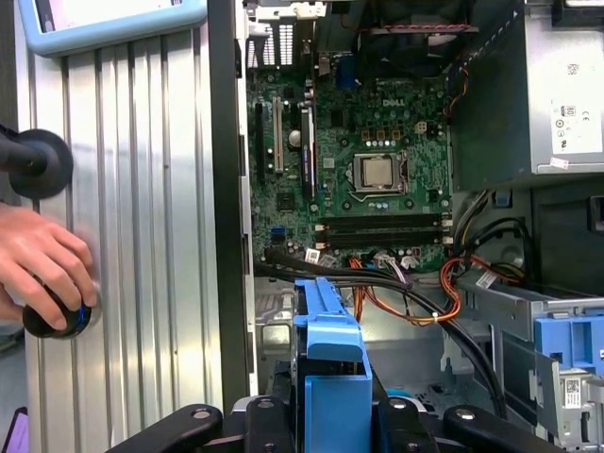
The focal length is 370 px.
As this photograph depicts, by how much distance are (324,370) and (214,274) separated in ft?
1.17

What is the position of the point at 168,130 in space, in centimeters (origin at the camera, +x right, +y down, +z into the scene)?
(-16.3, -12.2, 45.2)

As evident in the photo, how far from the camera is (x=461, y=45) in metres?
0.34

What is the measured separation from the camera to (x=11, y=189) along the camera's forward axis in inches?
17.81

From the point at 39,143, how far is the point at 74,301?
194 mm

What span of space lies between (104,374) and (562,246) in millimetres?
550

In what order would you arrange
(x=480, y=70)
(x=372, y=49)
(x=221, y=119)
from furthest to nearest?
(x=480, y=70), (x=372, y=49), (x=221, y=119)

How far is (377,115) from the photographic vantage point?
438 millimetres

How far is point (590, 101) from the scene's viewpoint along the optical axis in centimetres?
30.7

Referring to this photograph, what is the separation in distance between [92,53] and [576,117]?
20.34 inches

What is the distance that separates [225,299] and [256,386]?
73mm

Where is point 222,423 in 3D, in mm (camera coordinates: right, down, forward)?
(-22, 53, 102)

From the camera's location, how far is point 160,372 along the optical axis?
450 mm

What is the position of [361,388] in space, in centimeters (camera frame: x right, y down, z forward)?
(1.8, 4.6, 10.9)

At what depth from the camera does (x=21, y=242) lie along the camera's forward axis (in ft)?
1.27

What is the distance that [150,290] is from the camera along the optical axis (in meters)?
0.45

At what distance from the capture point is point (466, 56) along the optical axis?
15.72 inches

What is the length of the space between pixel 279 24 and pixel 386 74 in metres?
0.12

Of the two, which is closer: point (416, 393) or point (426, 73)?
point (426, 73)

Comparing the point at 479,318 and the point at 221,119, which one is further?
the point at 479,318

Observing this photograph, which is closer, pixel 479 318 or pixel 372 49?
pixel 372 49

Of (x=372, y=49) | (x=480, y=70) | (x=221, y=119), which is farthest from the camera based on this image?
(x=480, y=70)

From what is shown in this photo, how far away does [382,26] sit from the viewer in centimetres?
30.6
